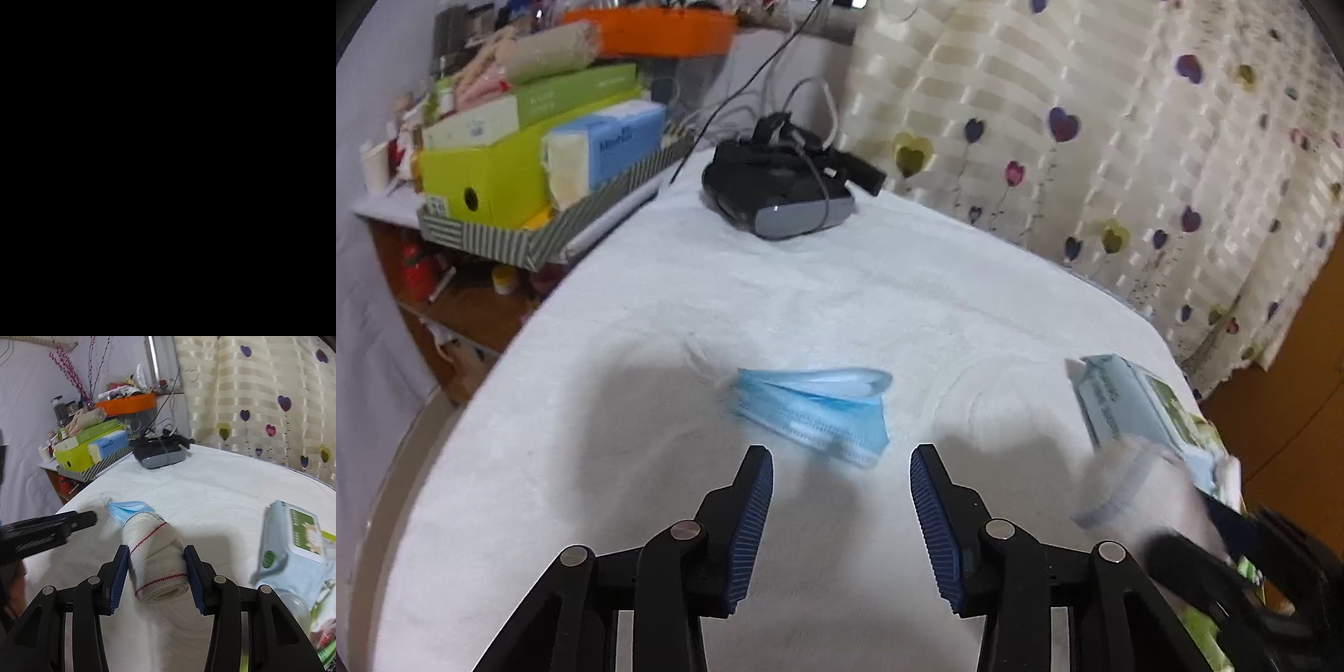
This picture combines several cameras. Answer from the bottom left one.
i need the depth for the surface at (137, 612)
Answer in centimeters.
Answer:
16.1 cm
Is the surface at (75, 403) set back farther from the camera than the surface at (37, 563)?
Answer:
yes
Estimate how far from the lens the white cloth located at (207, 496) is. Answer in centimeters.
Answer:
31.7 cm
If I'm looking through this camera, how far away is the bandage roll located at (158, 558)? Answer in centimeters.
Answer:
10.3 cm
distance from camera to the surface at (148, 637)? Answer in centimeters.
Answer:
13.6 cm
